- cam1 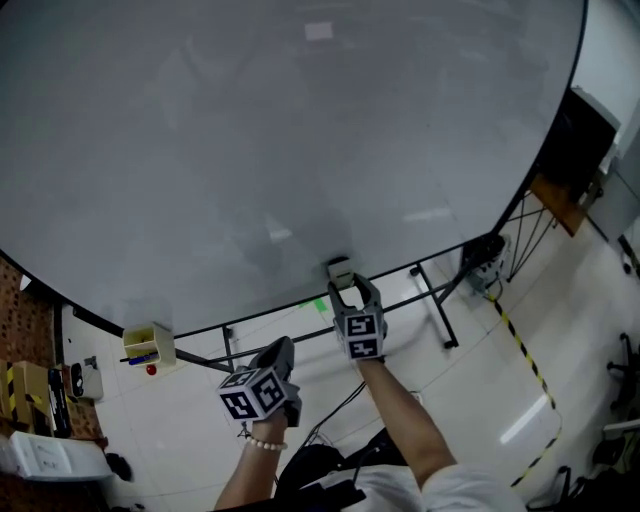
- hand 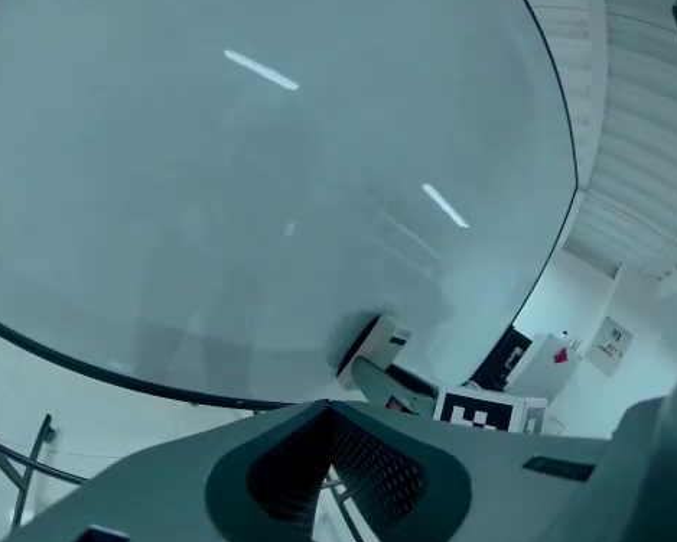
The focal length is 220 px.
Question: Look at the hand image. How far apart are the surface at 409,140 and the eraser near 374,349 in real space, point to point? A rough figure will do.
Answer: 9 inches

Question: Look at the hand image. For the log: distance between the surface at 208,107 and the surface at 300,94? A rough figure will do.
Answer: 3 inches

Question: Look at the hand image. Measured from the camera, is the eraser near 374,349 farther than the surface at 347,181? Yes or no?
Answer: yes

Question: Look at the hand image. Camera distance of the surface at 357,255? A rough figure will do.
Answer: 9 inches

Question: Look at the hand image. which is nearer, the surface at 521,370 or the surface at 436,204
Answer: the surface at 436,204

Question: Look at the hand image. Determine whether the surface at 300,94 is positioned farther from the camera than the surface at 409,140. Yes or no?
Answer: no

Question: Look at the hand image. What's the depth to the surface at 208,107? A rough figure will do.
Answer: 5 inches

